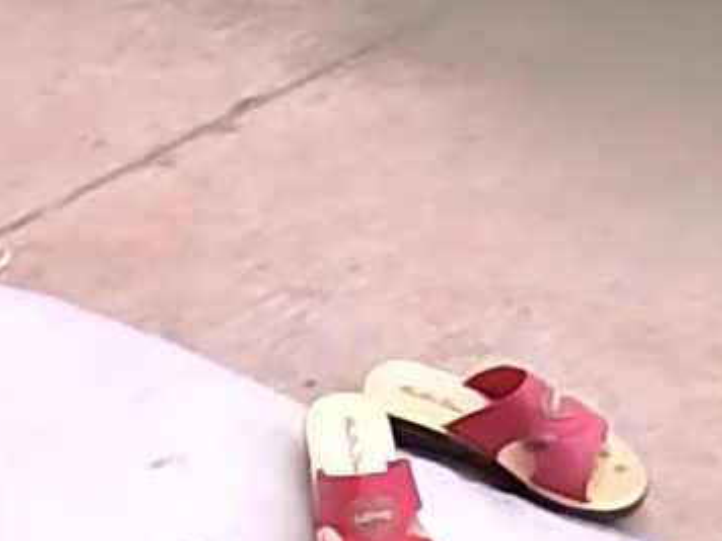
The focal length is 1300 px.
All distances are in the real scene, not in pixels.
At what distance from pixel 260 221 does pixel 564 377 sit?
351 millimetres

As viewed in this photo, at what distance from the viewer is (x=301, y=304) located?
3.832ft

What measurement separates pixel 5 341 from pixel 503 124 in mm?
578

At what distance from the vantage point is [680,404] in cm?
108.0

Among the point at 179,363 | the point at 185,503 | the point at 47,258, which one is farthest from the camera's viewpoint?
the point at 47,258

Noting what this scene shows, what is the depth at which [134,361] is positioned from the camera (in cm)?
109.8

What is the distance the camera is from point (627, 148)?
1.363 metres

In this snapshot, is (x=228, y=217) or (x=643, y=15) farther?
(x=643, y=15)

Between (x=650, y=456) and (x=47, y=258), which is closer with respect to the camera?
(x=650, y=456)

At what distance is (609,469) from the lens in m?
0.992

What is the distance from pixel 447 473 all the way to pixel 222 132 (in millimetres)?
560

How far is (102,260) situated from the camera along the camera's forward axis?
1249 mm

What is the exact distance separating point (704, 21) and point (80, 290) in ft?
2.923

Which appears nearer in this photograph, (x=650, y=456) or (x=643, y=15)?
(x=650, y=456)

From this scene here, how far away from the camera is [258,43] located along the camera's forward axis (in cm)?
158.2

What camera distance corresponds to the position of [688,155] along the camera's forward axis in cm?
136.7

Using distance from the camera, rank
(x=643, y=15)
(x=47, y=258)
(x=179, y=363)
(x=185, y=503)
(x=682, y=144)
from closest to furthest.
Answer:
(x=185, y=503) < (x=179, y=363) < (x=47, y=258) < (x=682, y=144) < (x=643, y=15)

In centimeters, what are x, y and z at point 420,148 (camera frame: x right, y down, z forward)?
(6.3, -12.9, 136.8)

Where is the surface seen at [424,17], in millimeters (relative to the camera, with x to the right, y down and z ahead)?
(78, -311, 1583)

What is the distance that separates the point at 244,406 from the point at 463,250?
0.286 meters

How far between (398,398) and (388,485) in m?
0.152

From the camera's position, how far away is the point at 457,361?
3.719ft

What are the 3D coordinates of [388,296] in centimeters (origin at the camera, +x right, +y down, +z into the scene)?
(2.5, 2.4, 119.2)
